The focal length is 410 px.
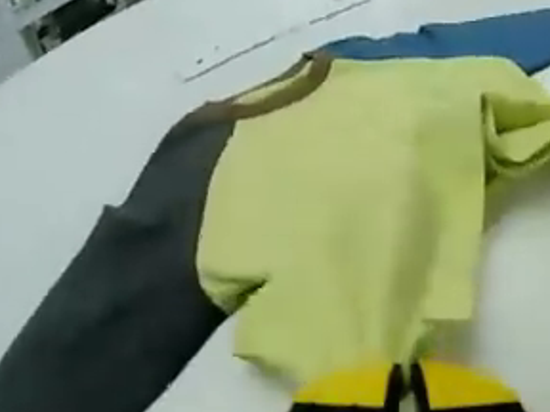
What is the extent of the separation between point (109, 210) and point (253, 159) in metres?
0.12

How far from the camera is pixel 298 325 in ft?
0.55

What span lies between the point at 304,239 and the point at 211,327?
0.239 ft

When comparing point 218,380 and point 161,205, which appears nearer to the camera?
point 218,380

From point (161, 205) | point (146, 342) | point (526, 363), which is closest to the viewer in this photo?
point (526, 363)

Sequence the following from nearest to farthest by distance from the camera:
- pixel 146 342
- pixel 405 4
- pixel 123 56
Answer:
pixel 146 342
pixel 405 4
pixel 123 56

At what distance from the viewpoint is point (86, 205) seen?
0.33 metres

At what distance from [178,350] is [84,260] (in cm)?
11.7

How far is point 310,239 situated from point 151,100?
0.30m

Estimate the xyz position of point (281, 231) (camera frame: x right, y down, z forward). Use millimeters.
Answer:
(4, 15, 240)

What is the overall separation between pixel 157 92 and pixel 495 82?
0.36 meters

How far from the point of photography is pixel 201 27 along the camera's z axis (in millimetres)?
584

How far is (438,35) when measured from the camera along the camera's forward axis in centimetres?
39.4

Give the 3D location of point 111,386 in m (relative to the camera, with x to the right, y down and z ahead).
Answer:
(-0.100, 0.099, 0.202)

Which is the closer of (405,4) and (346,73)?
(346,73)

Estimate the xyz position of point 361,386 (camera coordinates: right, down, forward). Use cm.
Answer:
(1.9, 4.5, 9.2)

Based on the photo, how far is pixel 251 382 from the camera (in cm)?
18.9

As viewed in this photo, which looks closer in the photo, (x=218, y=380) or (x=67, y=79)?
(x=218, y=380)

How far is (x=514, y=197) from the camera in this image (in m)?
0.22

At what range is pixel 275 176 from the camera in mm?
283

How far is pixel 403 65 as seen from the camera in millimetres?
352

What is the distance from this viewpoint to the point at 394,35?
41.4 centimetres

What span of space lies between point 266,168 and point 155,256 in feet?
0.33
